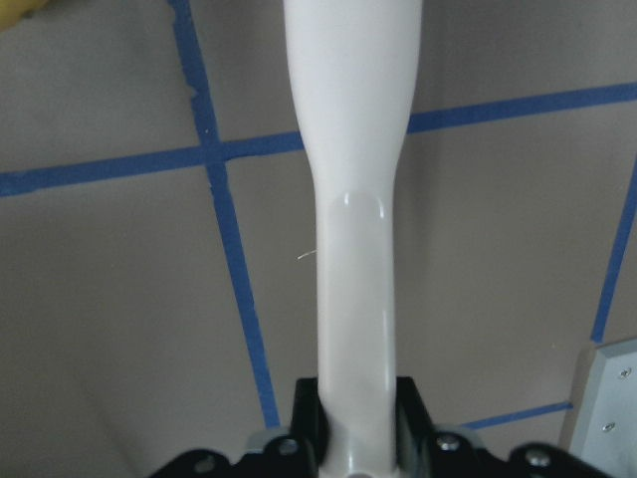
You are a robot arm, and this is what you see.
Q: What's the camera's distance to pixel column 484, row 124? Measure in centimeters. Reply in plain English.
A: Along the camera's viewing axis, pixel column 484, row 124 is 24.3 centimeters out.
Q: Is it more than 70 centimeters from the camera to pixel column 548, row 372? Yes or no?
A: no
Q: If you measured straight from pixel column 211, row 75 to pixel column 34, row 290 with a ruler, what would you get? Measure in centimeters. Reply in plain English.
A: In the real scene, pixel column 211, row 75 and pixel column 34, row 290 are separated by 14.6 centimeters, point to point.
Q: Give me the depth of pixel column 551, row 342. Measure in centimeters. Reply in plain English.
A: The z-distance from the camera to pixel column 551, row 342 is 33.2 centimeters.
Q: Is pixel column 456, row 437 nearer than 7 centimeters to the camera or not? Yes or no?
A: no
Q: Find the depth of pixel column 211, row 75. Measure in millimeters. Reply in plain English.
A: The z-distance from the camera to pixel column 211, row 75 is 208 millimeters.
